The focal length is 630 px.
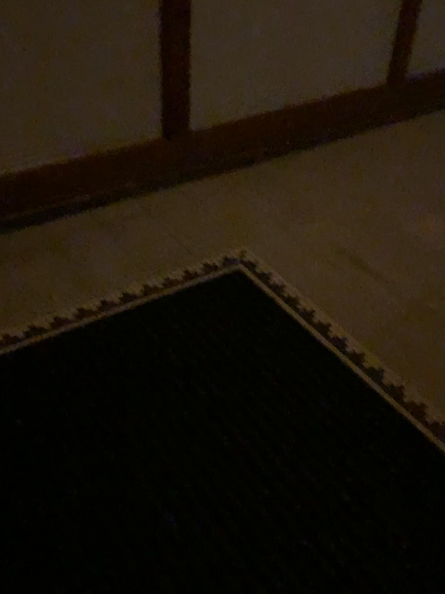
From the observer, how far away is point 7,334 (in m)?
1.91

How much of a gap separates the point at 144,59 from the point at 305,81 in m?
0.87

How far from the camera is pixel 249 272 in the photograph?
86.8 inches

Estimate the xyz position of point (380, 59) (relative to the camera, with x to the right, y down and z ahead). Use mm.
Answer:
(768, -1152, 3059)

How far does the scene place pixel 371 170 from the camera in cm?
284

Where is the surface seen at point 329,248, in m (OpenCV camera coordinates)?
(0.40, -0.18, 2.34)

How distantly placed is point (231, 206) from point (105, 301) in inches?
29.7

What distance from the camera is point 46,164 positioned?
235cm

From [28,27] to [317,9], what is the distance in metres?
1.27

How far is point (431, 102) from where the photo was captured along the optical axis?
3.37 m

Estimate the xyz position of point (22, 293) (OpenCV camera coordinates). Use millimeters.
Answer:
(-650, -13, 2066)

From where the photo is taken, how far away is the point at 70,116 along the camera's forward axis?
2.31m

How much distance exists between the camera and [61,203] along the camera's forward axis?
2447mm

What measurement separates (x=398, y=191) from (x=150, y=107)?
3.61ft

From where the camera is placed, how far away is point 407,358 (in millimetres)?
1913

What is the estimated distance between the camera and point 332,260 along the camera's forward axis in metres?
2.28
